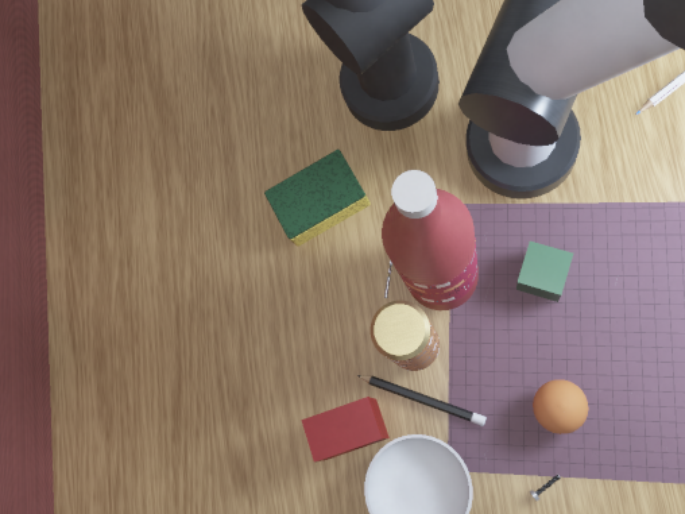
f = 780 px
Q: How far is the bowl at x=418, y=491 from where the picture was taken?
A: Around 77.4 centimeters
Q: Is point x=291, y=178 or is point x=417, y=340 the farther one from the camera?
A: Point x=291, y=178
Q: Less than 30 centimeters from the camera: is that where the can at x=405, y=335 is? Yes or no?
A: No
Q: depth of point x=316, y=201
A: Around 82.2 centimeters
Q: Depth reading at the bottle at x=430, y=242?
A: Around 59.5 centimeters
